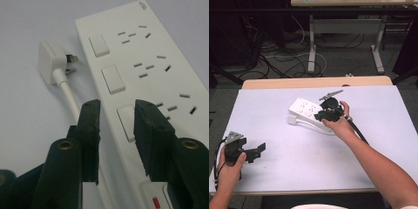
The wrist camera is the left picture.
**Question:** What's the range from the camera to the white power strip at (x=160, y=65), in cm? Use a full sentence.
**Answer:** The white power strip at (x=160, y=65) is at a depth of 17.3 centimetres.

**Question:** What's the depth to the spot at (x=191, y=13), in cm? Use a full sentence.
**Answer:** The estimated depth of the spot at (x=191, y=13) from the camera is 23.6 centimetres.

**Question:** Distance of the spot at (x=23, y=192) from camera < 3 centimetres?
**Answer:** No.

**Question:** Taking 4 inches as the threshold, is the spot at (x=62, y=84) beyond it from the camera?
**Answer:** Yes.

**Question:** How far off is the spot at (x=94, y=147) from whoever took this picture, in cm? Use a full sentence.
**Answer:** The z-distance from the camera to the spot at (x=94, y=147) is 7.7 centimetres.

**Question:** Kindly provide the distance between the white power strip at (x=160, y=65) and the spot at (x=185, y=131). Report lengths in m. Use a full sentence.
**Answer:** The Euclidean distance from the white power strip at (x=160, y=65) to the spot at (x=185, y=131) measures 0.064 metres.

